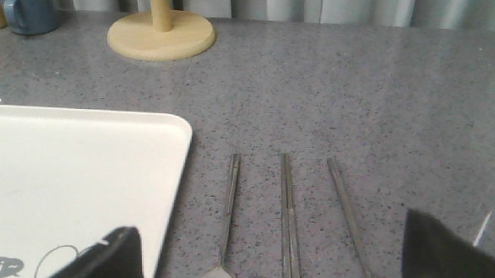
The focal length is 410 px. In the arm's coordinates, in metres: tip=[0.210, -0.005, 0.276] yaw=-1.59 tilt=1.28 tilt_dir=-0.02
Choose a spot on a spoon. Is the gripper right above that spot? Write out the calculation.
Spoon: pixel (360, 251)
Going straight down, the gripper lands: below the picture
Offset right in the picture ≈ 0.067 m
Offset up in the picture ≈ 0.130 m
Picture right, in the arm's axes = (cos(yaw), sin(yaw)) = (cos(-1.59), sin(-1.59)) = (-0.019, -1.000)
Picture up, in the arm's axes = (-sin(yaw), cos(yaw)) = (1.000, -0.019)
Move = offset right * picture right + offset up * picture up = 0.067 * (-0.019, -1.000) + 0.130 * (1.000, -0.019) = (0.129, -0.069) m
Goal = tip + move = (0.210, -0.005) + (0.129, -0.069) = (0.339, -0.074) m
Distance to move = sqrt(0.129^2 + (-0.069)^2) = 0.146 m
Lined up (within 0.02 m)? 0.146 >= 0.02, so no
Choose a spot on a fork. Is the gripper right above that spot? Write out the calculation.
Fork: pixel (220, 259)
Going straight down, the gripper lands: below the picture
Offset right in the picture ≈ -0.038 m
Offset up in the picture ≈ 0.113 m
Picture right, in the arm's axes = (cos(yaw), sin(yaw)) = (cos(-1.59), sin(-1.59)) = (-0.019, -1.000)
Picture up, in the arm's axes = (-sin(yaw), cos(yaw)) = (1.000, -0.019)
Move = offset right * picture right + offset up * picture up = -0.038 * (-0.019, -1.000) + 0.113 * (1.000, -0.019) = (0.114, 0.036) m
Goal = tip + move = (0.210, -0.005) + (0.114, 0.036) = (0.324, 0.031) m
Distance to move = sqrt(0.114^2 + 0.036^2) = 0.120 m
Lined up (within 0.02 m)? 0.120 >= 0.02, so no
